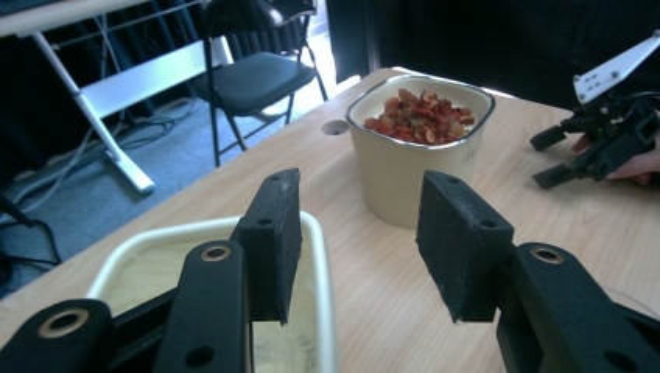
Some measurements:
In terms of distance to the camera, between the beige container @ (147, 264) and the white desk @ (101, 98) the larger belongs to the white desk.
